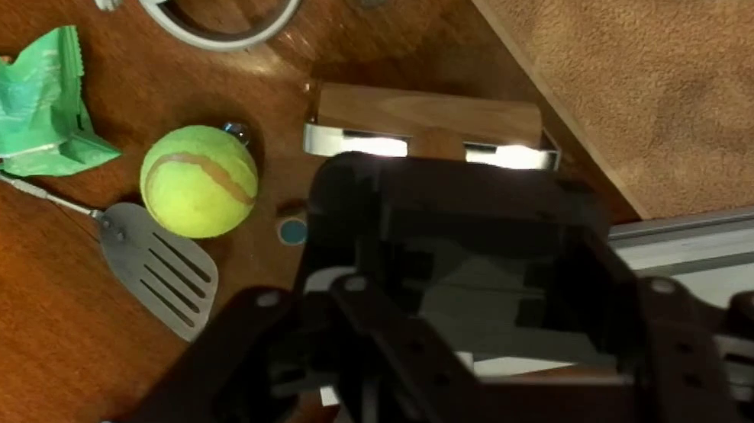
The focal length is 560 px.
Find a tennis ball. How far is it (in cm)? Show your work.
Pixel: (199, 177)
Edge pixels: (140, 182), (257, 182)
Apparent span = 257 - 140 = 117 px
Actual span ≈ 6.1 cm
Distance = focal length * actual span / apparent span = 560 * 6.1 / 117 = 29.2 cm
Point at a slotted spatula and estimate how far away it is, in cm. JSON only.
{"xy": [162, 265], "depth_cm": 34.2}
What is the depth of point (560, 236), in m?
0.146
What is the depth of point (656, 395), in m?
0.082
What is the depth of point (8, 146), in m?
0.288
